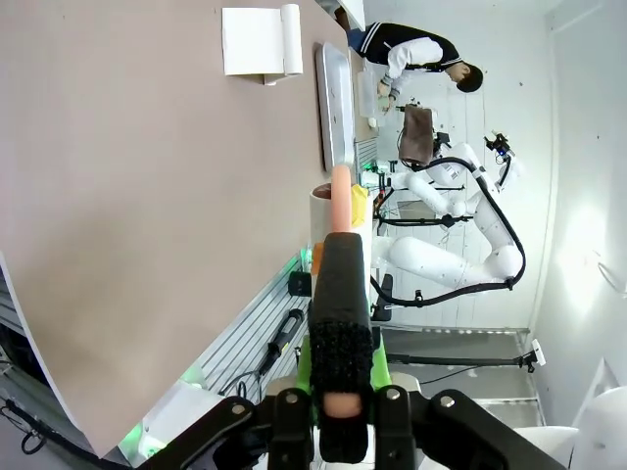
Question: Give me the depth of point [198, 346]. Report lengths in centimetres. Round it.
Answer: 41 cm

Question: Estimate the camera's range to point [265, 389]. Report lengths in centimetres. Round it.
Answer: 89 cm

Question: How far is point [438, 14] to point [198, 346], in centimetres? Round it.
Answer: 411 cm

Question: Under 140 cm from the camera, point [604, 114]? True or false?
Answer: false

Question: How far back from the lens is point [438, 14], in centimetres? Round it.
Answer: 319 cm

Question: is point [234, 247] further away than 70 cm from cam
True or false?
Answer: false

